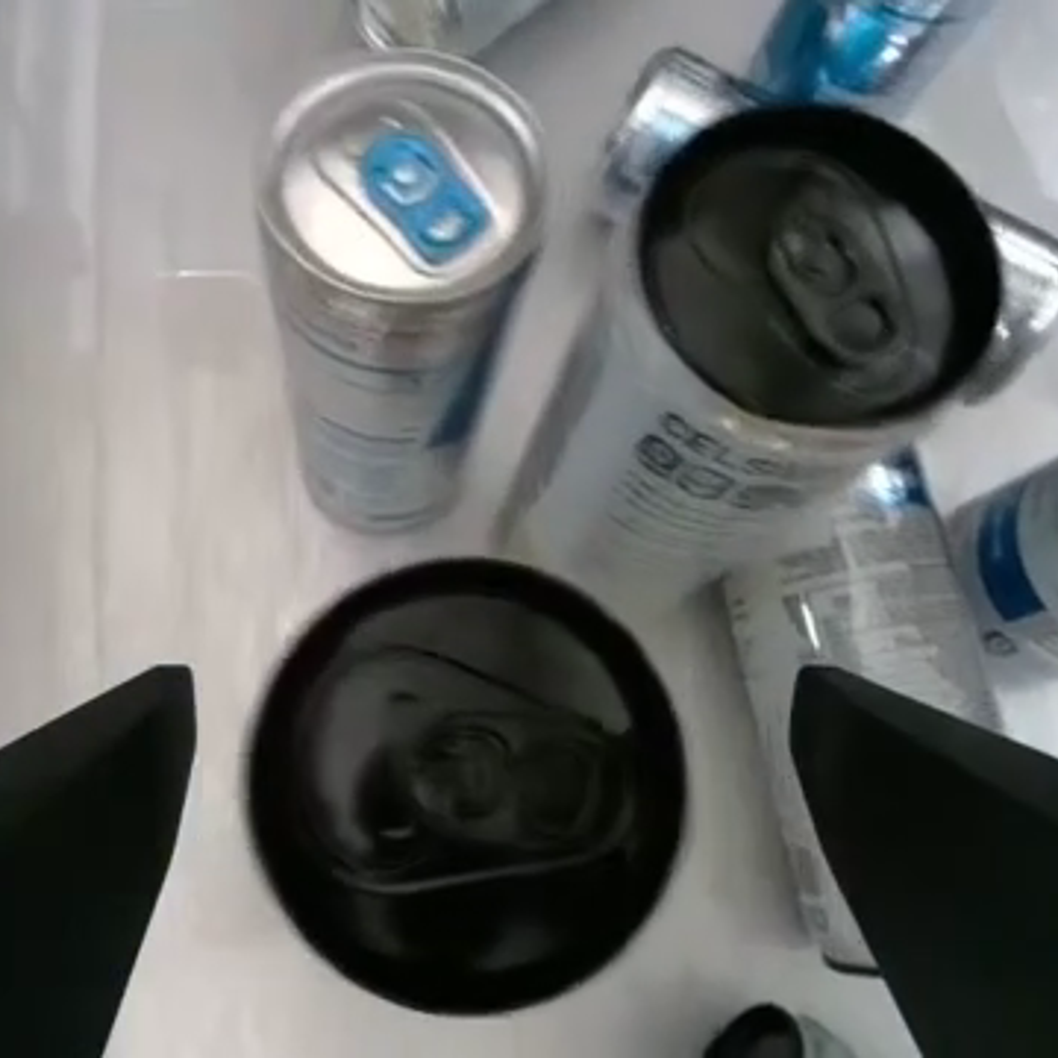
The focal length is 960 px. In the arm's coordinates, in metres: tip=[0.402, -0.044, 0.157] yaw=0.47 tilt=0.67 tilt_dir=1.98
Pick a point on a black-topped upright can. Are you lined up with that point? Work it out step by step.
Black-topped upright can: pixel (465, 768)
Going straight down, the gripper lands at: (477, 715)
Gap right in the image ≈ -0.001 m
Gap up in the image ≈ -0.007 m
Image right, in the arm's axes = (cos(yaw), sin(yaw)) = (cos(0.47), sin(0.47)) = (0.892, 0.453)
Image up, in the arm's axes = (-sin(yaw), cos(yaw)) = (-0.453, 0.892)
Move = gap right × image right + gap up × image up = -0.001 × (0.892, 0.453) + (-0.007) × (-0.453, 0.892) = (0.002, -0.007) m
New position = tip + move = (0.402, -0.044) + (0.002, -0.007) = (0.404, -0.051) m
Length of the move = √(0.002² + (-0.007)²) = 0.007 m
Lined up (within 0.02 m)? 0.007 < 0.02, so yes
